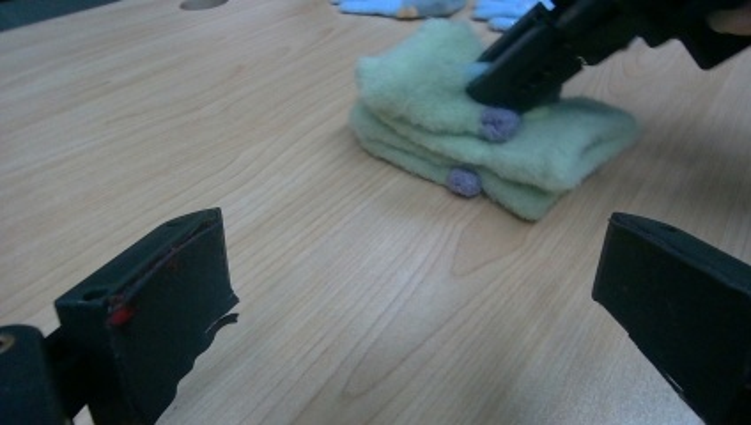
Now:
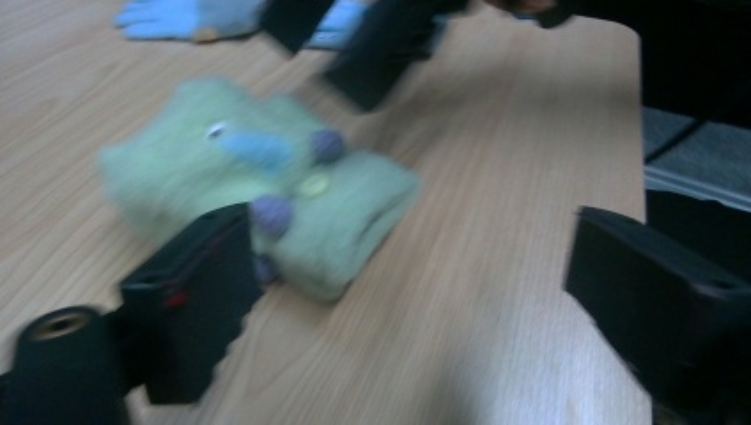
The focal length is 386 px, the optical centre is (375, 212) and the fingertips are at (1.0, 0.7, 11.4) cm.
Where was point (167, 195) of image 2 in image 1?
[417, 98]
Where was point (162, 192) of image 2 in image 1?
[411, 95]
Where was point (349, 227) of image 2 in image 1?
[575, 140]
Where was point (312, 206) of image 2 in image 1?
[534, 126]
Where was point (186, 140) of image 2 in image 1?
[437, 58]
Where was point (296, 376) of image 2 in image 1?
[496, 272]
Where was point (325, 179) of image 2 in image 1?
[546, 109]
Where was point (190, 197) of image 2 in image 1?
[434, 103]
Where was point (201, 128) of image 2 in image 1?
[449, 51]
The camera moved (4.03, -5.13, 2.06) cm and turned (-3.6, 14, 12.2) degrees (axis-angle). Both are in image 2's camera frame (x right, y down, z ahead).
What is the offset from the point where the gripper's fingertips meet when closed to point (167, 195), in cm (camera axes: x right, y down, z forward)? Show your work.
Match in image 1: (417, 98)
Lens distortion: small
Without the rotation = (417, 98) rotated by (3.6, -14, -12.2) degrees = (294, 73)
Shift in x = 294 - 167 = 127 px
Pixels from centre = 294 - 375 = -81 px
Depth = (focal length * move right - pixels from centre * move ahead) / shift = (386 * 4.03 - (-81) * 2.06) / 127 = (1555.58 - (-166.86)) / 127 = 1722.44 / 127 = 13.6 cm
Right of the camera = (x - centre x) * depth / focal length = (167 - 375) * 13.6 / 386 = -7.3 cm
Down from the camera = (y - centre y) * depth / focal length = (195 - 212) * 13.6 / 386 = -0.6 cm
From the fingertips = (right, down, depth) - fingertips = (-7.3, -0.6, 13.6) - (1.0, 0.7, 11.4) = (-8.3, -1.3, 2.2) cm
Would closing now pinch that exact spot? no
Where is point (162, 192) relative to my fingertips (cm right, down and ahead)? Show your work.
Match in image 1: (411, 95)
Lens distortion: small
Without the rotation = (411, 95) rotated by (3.6, -14, -12.2) degrees = (287, 71)
Shift in x = 287 - 162 = 125 px
Pixels from centre = 287 - 375 = -88 px
Depth = (focal length * move right - pixels from centre * move ahead) / shift = (386 * 4.03 - (-88) * 2.06) / 125 = (1555.58 - (-181.28)) / 125 = 1736.86 / 125 = 13.9 cm
Right of the camera ≈ -7.8 cm
Down from the camera ≈ -0.8 cm
From the fingertips = (right, down, depth) - fingertips = (-7.8, -0.8, 13.9) - (1.0, 0.7, 11.4) = (-8.8, -1.5, 2.5) cm
Would closing now pinch that exact spot? no
